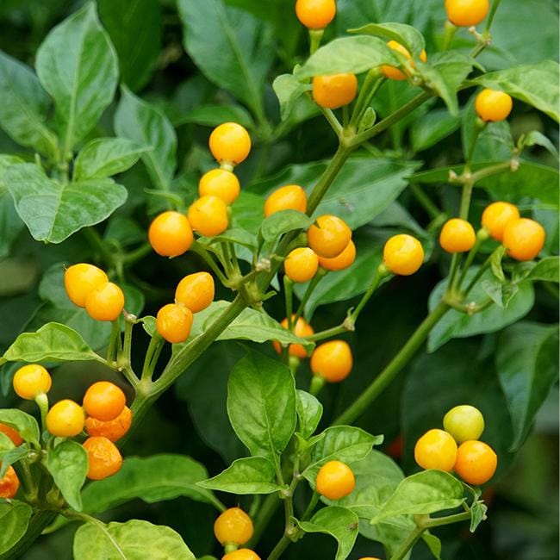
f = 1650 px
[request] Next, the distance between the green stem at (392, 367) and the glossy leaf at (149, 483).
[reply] 0.065 meters
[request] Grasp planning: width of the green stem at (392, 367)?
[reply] 0.003 meters
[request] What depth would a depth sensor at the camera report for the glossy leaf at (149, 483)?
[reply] 0.397 meters
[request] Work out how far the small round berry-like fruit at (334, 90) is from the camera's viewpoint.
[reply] 0.324 meters
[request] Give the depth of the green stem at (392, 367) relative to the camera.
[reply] 0.403 meters
